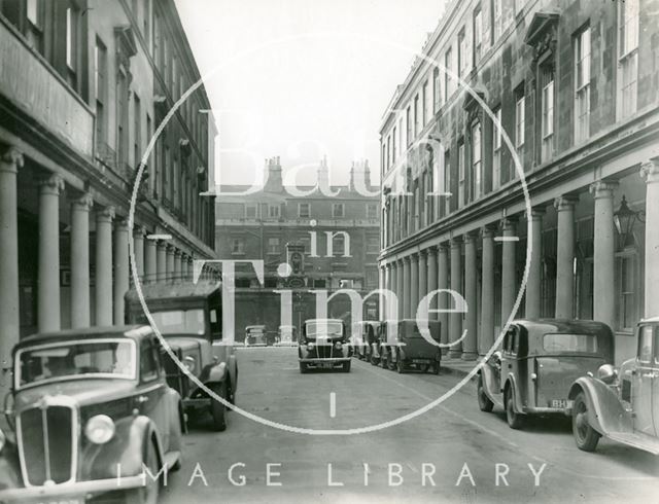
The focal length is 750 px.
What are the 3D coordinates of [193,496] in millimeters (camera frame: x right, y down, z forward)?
(-1294, 2320, 7121)

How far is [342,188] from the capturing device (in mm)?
59688

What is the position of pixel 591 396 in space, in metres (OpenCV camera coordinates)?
(3.36, 1.85, 9.62)

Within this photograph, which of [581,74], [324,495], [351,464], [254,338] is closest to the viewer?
[324,495]

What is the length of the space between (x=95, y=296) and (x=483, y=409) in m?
7.82

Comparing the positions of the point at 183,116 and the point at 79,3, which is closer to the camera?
the point at 79,3

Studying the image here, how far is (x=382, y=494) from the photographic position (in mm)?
7062

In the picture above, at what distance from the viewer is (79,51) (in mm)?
13547

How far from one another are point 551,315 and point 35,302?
17429 millimetres

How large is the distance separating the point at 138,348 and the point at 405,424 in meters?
5.72

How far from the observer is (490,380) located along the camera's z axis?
13273 millimetres

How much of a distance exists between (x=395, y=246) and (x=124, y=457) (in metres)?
35.2

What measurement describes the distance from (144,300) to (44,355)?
603cm

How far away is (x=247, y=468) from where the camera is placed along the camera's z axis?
27.4ft

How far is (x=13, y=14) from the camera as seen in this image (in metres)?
10.9

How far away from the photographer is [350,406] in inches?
554

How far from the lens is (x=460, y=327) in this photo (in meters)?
29.5

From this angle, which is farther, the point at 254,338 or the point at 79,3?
the point at 254,338

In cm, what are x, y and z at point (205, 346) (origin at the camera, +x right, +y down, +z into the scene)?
(-196, 149, 1188)

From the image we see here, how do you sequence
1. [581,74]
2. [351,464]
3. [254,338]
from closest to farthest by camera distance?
[351,464] → [581,74] → [254,338]

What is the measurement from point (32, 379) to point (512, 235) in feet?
58.9

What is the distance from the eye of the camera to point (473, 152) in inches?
1064

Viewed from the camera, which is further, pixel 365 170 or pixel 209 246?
pixel 365 170
